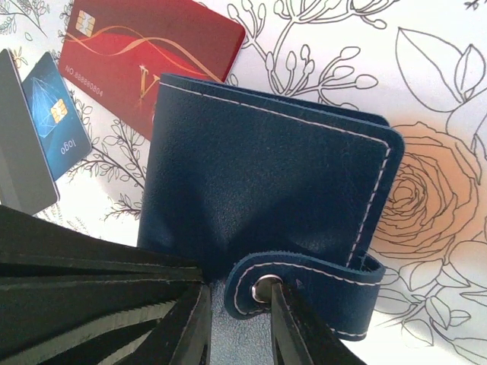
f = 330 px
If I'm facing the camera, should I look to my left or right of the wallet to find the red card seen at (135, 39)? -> right
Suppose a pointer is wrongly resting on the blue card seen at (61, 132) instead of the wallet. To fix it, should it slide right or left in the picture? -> right
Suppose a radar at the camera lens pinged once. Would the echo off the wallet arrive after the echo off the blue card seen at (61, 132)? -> no
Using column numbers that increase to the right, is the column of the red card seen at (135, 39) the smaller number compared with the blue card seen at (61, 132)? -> no
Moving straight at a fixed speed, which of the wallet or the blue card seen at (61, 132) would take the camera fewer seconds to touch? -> the wallet
